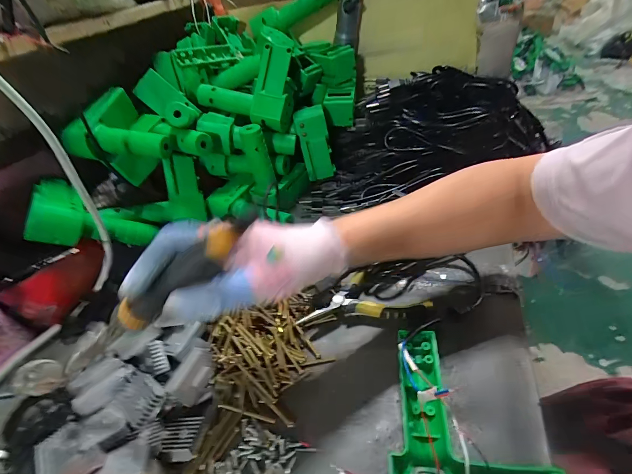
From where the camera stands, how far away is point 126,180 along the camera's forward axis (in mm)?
494

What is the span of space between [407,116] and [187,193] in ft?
1.246

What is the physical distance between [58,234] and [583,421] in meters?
0.642

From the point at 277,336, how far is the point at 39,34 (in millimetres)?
439

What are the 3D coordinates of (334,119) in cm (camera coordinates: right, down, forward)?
(3.2, -20.4, 55.7)

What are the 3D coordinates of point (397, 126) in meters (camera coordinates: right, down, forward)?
(0.134, -0.182, 0.525)

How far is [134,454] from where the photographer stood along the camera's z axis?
10.30 inches

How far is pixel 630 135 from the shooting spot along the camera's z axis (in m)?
0.220

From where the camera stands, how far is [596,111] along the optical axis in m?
2.149

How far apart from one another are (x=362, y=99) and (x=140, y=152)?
372mm

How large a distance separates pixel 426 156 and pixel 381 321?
0.293 metres

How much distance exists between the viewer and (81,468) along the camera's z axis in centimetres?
24.4

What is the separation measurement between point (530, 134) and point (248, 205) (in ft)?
1.551

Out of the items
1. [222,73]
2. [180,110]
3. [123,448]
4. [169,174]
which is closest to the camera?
[123,448]

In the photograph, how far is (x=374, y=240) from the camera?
10.28 inches

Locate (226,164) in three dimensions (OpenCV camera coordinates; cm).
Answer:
(-14.9, -12.0, 53.0)

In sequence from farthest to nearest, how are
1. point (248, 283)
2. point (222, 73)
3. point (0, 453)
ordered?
point (222, 73) → point (0, 453) → point (248, 283)

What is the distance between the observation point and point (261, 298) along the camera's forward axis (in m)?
0.221

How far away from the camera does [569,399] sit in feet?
1.222

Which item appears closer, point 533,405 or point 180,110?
point 533,405

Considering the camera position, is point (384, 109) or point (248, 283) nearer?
point (248, 283)

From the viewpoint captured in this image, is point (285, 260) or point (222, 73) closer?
point (285, 260)

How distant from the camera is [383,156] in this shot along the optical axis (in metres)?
0.546
